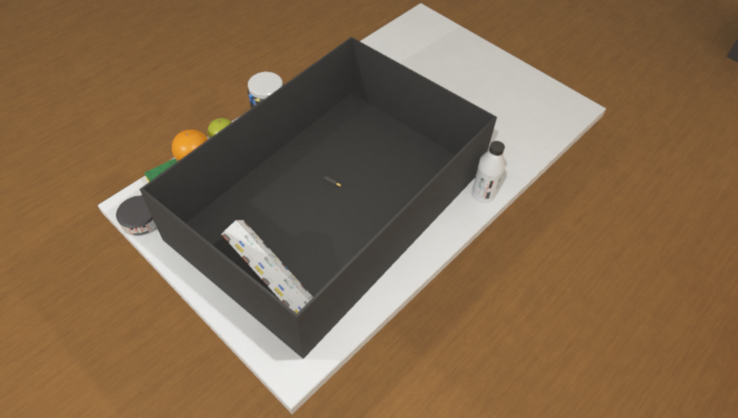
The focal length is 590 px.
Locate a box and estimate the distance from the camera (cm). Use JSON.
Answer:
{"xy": [267, 266], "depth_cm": 107.9}

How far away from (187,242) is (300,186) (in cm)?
30.5

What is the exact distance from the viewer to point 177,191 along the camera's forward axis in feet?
3.801

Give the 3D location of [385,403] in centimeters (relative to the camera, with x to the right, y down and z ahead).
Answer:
(5.7, 65.3, 196.7)

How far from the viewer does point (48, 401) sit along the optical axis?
1.940m

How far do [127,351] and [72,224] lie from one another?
25.23 inches

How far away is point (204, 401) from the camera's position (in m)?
1.953

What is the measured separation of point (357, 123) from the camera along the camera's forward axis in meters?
1.429

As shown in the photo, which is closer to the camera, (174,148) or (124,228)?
(124,228)

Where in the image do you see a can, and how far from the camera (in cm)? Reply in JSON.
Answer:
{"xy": [135, 216], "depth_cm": 120.6}

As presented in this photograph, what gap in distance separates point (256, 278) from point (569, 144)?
813 mm

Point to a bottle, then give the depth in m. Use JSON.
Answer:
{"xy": [489, 173], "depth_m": 1.218}

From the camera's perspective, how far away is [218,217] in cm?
125.0

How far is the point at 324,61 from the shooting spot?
1.321 m

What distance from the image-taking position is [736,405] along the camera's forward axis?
1999mm

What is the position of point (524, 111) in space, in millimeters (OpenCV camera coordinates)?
(391, -247, 1476)

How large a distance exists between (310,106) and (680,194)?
190.8cm

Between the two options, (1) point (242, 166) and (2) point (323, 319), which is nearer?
(2) point (323, 319)

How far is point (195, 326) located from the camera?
2.114 metres

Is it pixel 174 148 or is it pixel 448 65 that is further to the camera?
pixel 448 65
